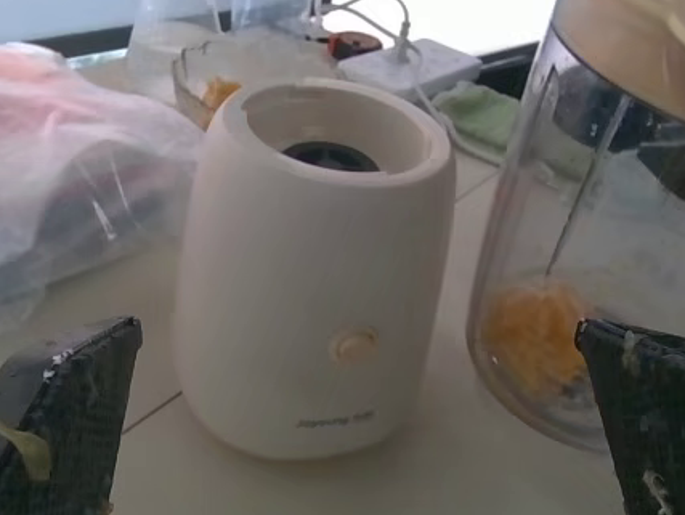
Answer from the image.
Could you check if point [235, 220] is closer to the camera than 10 cm? Nope.
Could you check if point [190, 352] is closer to the camera than 10 cm? Nope.
Could you check if point [368, 93] is closer to the camera than 20 cm? Nope.
Could you check if point [170, 421] is closer to the camera than 20 cm? Nope.
